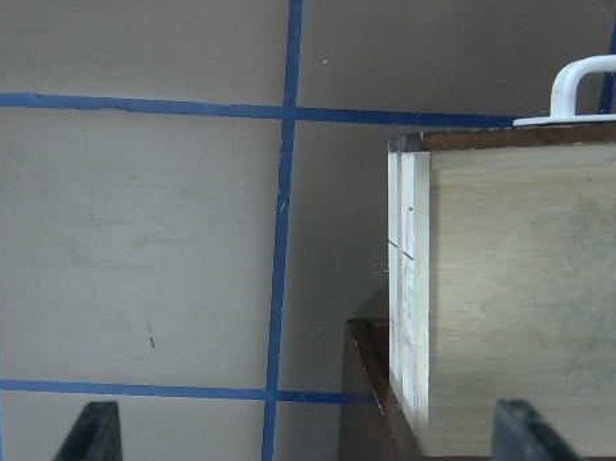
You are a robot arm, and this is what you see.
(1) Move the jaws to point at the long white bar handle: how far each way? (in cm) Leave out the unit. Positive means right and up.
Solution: (14.1, 8.5)
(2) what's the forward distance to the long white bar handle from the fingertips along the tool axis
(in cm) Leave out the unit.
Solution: 18.8
